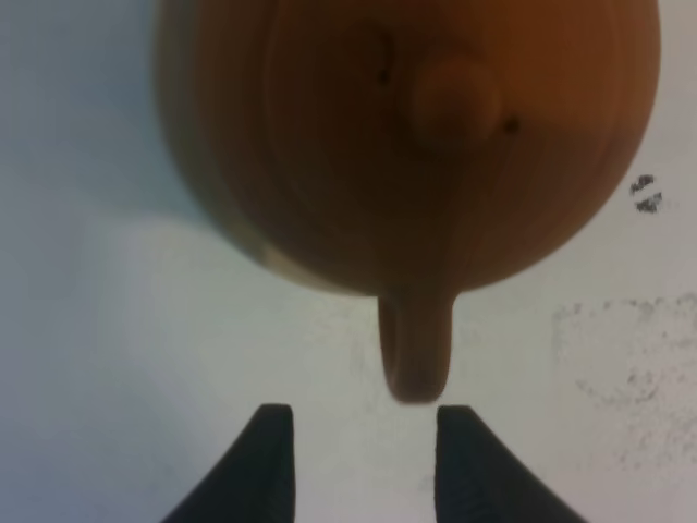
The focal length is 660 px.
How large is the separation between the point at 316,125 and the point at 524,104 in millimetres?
32

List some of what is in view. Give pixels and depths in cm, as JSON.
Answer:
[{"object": "knobbed lid", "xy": [457, 98], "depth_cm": 9.6}]

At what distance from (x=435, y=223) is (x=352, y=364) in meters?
0.094

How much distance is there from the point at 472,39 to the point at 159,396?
139 mm

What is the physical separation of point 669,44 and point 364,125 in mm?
112

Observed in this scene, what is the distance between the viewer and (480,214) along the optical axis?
10.8 cm

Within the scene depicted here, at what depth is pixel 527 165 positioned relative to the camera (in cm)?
10.4

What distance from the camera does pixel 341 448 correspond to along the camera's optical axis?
0.202 meters

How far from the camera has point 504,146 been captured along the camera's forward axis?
102mm

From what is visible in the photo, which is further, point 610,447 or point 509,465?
point 610,447

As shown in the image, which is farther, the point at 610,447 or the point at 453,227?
the point at 610,447

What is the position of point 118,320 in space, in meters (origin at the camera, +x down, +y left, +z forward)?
(0.017, 0.063, 0.184)

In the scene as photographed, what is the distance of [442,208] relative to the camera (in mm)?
106

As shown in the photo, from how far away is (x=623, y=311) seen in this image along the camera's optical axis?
0.194 metres

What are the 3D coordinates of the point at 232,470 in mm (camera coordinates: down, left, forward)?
(28, 15, 88)

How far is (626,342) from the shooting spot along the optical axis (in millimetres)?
197

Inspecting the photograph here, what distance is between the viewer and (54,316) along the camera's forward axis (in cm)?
18.2

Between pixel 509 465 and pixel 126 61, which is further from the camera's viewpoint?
pixel 126 61
